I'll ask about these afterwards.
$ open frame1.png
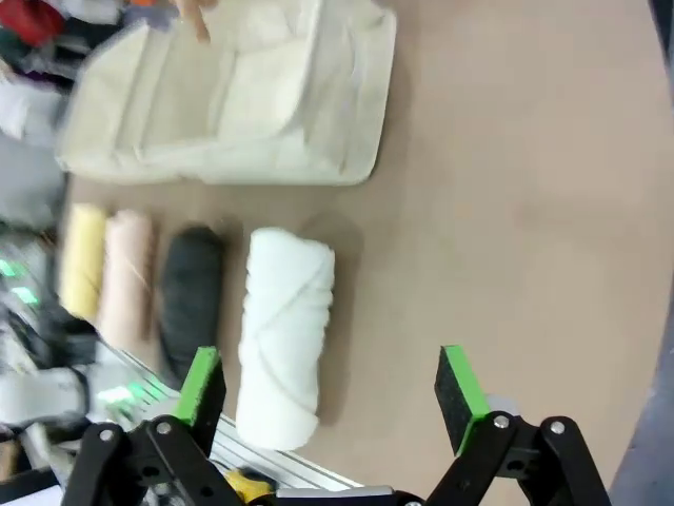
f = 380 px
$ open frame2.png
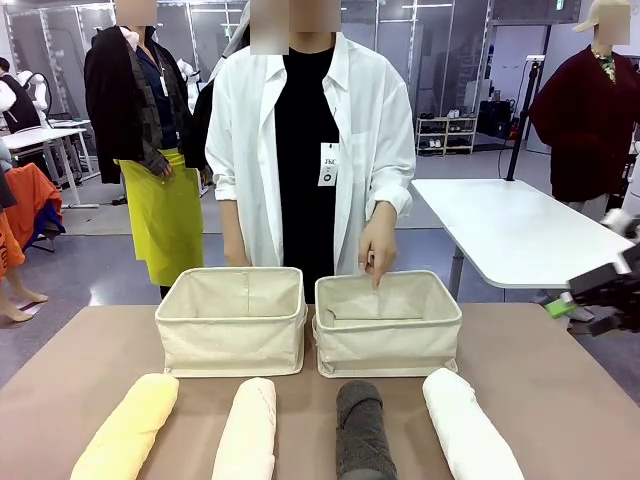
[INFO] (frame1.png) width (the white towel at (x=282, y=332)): 7.9 cm
